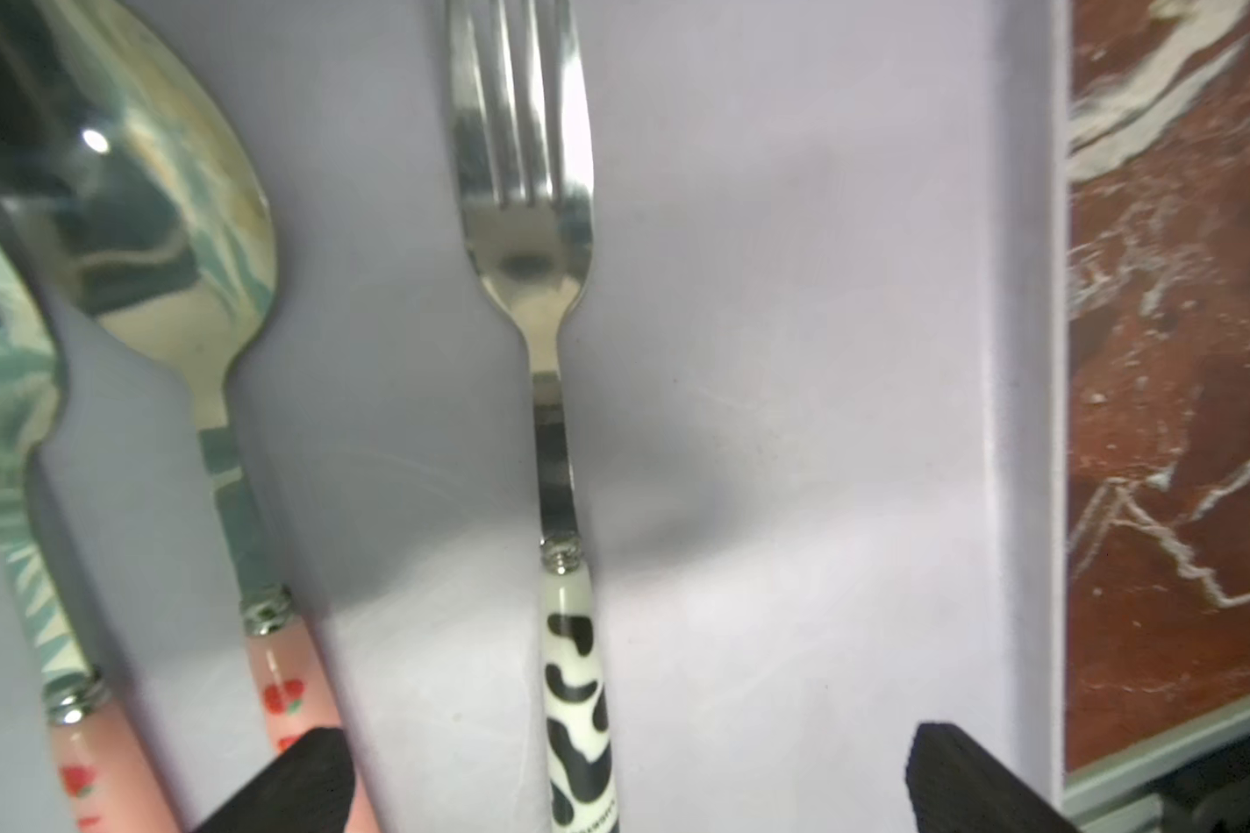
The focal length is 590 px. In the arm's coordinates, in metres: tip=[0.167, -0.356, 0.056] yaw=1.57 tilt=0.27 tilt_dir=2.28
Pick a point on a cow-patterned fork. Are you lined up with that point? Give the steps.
Cow-patterned fork: pixel (552, 421)
Spot straight below the gripper: (600, 630)
Gap right in the image ≈ -0.008 m
Gap up in the image ≈ 0.041 m
Image right, in the arm's axes = (cos(yaw), sin(yaw)) = (cos(1.57), sin(1.57)) = (0.001, 1.000)
Image up, in the arm's axes = (-sin(yaw), cos(yaw)) = (-1.000, 0.001)
Move = gap right * image right + gap up * image up = -0.008 * (0.001, 1.000) + 0.041 * (-1.000, 0.001) = (-0.041, -0.008) m
Target = tip + move = (0.167, -0.356) + (-0.041, -0.008) = (0.126, -0.364) m
Length of the move = sqrt((-0.041)^2 + (-0.008)^2) = 0.042 m
Lined up (within 0.02 m)? 0.042 >= 0.02, so no
